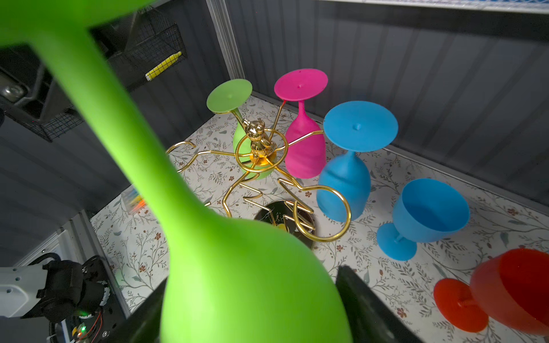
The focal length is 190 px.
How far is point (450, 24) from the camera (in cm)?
34.2
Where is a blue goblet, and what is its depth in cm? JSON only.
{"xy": [431, 207], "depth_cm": 32.9}
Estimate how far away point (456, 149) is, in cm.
46.7
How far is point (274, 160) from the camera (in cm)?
24.5
